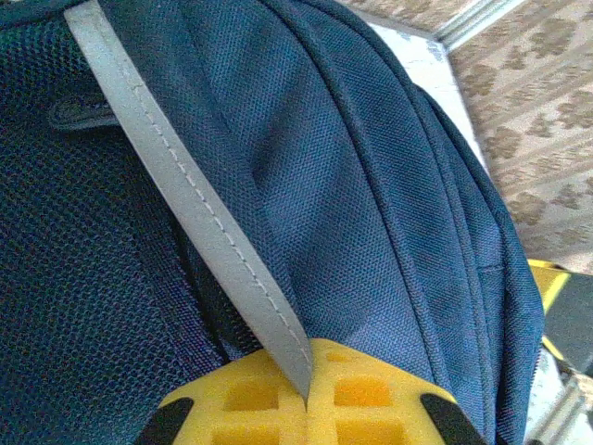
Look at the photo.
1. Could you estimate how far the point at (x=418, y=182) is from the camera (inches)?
The depth is 4in.
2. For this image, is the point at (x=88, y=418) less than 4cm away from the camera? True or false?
False.
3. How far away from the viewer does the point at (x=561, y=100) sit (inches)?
Roughly 25in from the viewpoint.
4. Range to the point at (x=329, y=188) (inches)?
Somewhere near 4in.
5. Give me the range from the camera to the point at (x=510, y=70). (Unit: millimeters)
That's 703mm.
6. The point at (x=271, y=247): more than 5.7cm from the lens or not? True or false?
True.
